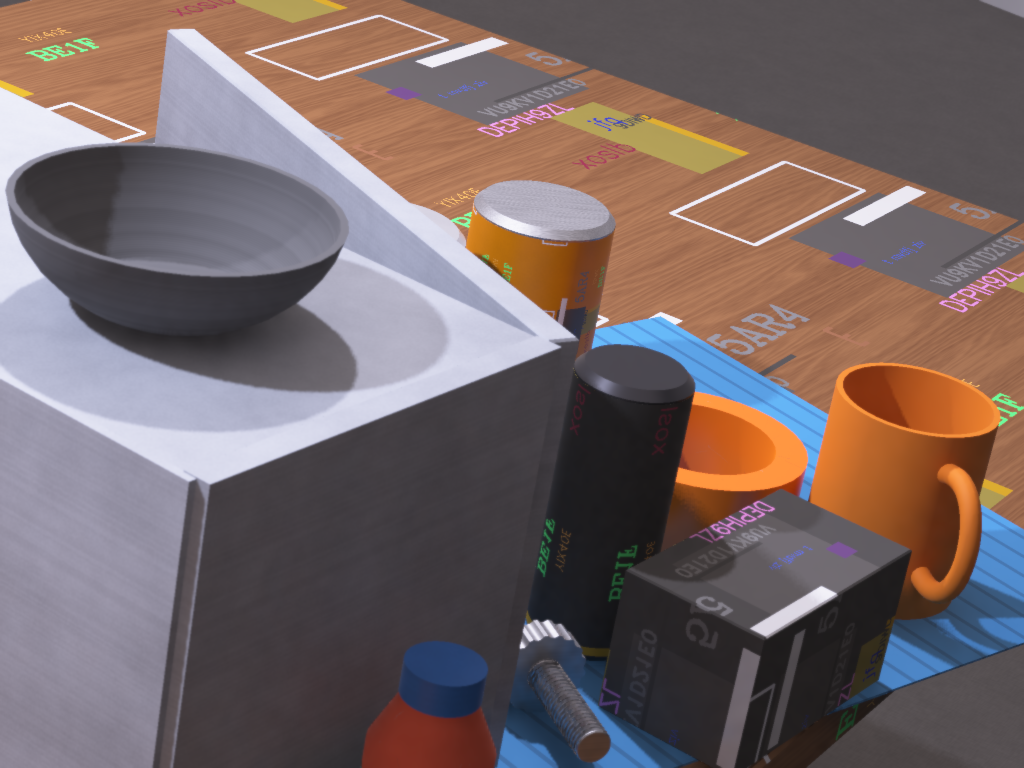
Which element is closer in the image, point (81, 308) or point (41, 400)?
point (41, 400)

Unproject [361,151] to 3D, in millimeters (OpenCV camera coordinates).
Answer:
(-97, -150, 1718)

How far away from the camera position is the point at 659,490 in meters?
1.15

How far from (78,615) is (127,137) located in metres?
0.81

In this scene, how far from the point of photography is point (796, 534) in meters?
1.17

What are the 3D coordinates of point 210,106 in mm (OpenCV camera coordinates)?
(-138, -127, 1222)

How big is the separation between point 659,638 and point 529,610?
3.57 inches

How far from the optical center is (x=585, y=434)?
1135mm

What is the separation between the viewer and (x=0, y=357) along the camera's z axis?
907 millimetres

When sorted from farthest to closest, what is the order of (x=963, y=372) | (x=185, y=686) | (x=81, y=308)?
(x=963, y=372)
(x=81, y=308)
(x=185, y=686)

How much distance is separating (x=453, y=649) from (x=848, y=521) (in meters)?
0.30

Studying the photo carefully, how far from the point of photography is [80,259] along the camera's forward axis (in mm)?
904

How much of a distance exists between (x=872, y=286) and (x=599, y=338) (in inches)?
9.04

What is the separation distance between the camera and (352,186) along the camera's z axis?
111.4 centimetres

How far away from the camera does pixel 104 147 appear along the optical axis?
995 mm

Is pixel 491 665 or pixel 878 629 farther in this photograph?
pixel 878 629

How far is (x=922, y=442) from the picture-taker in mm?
1221
